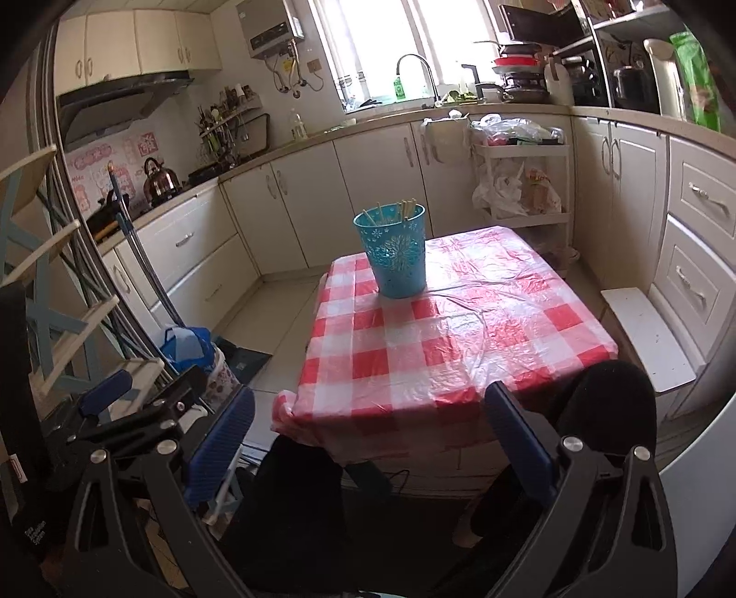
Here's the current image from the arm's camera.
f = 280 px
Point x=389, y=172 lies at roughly 121.4 centimetres from the camera.
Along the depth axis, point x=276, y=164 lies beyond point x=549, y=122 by 43.5 centimetres.
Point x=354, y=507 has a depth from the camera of 60.5 centimetres.
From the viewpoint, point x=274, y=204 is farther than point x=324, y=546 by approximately 116.2 centimetres.
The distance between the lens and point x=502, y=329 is 42.3 centimetres.
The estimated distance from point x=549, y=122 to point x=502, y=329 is 111.1 centimetres.
